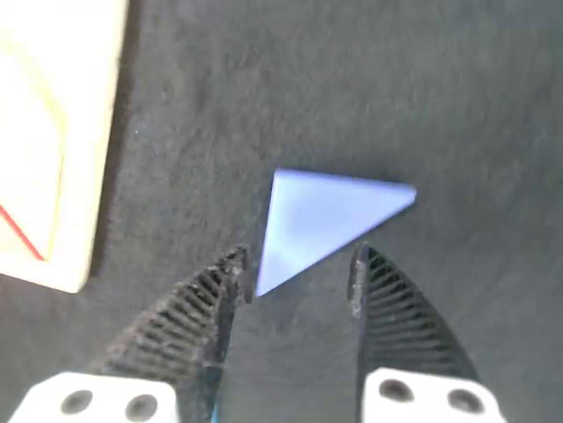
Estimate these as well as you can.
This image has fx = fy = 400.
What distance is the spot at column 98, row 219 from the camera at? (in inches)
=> 5.7
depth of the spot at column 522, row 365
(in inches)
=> 7.0
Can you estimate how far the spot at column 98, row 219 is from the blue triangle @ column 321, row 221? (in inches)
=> 3.2
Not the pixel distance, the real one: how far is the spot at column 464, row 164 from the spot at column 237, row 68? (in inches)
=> 3.3
